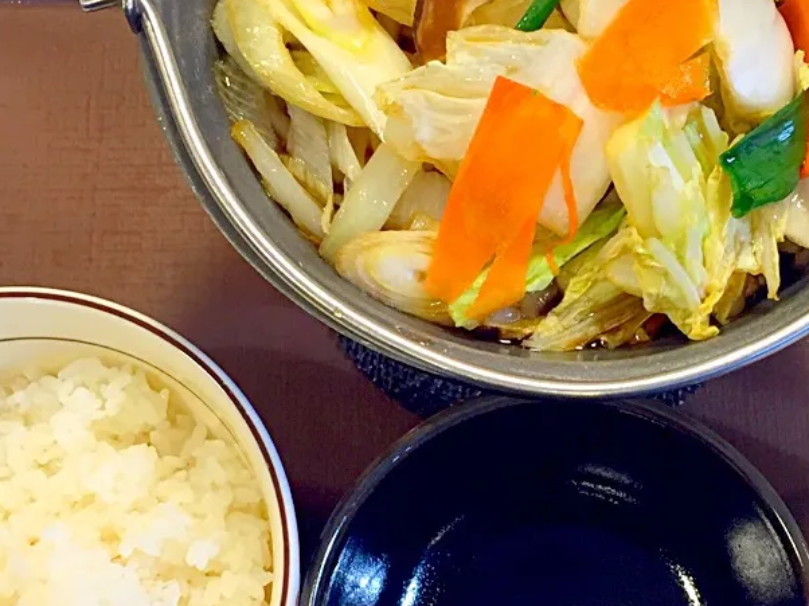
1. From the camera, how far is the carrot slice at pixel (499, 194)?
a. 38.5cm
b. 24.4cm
a.
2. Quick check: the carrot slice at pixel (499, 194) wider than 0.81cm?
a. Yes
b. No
a.
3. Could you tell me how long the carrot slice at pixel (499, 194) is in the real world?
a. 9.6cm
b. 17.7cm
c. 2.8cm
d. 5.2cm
d.
